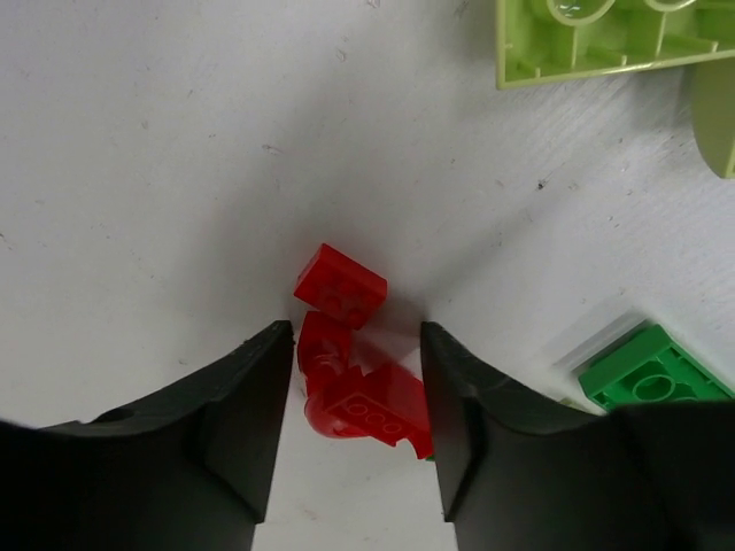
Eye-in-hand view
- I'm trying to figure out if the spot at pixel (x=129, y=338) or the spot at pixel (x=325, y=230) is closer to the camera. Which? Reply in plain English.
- That's the spot at pixel (x=325, y=230).
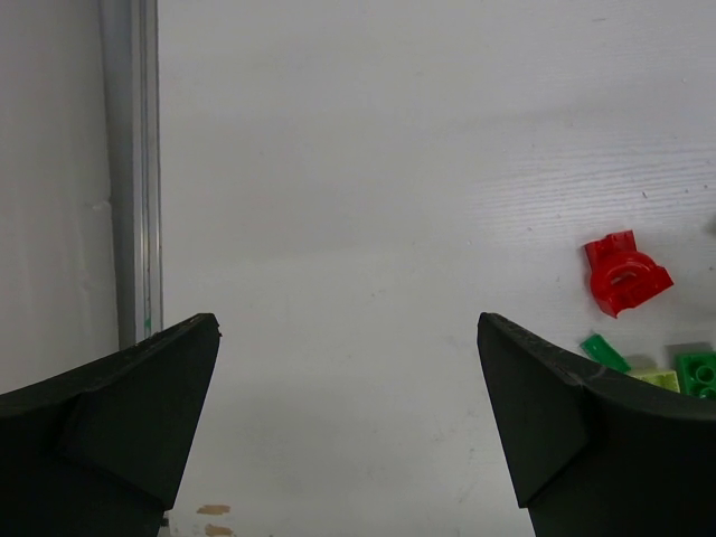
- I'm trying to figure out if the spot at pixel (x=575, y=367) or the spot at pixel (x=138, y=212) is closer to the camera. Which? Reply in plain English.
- That's the spot at pixel (x=575, y=367).
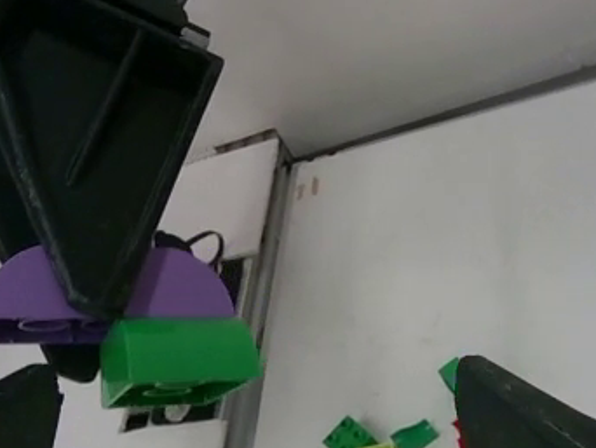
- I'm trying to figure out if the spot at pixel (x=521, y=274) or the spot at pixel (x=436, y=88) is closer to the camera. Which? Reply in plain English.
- That's the spot at pixel (x=521, y=274).
